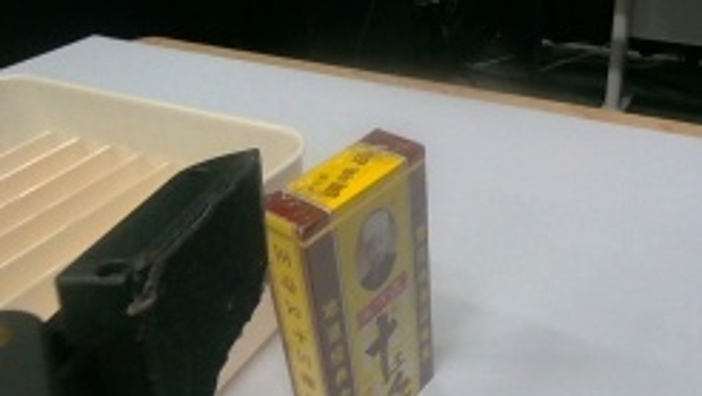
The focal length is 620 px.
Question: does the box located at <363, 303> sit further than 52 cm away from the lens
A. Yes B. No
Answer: B. No

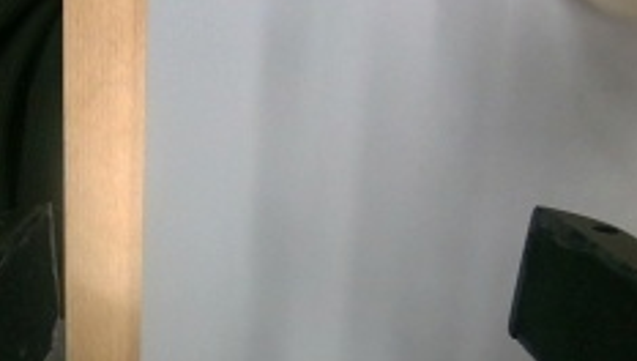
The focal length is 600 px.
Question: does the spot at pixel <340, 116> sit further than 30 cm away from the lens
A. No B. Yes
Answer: A. No

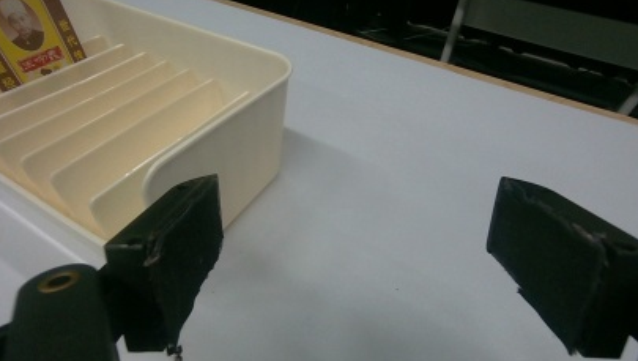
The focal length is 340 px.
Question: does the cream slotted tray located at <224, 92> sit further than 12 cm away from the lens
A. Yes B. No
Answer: A. Yes

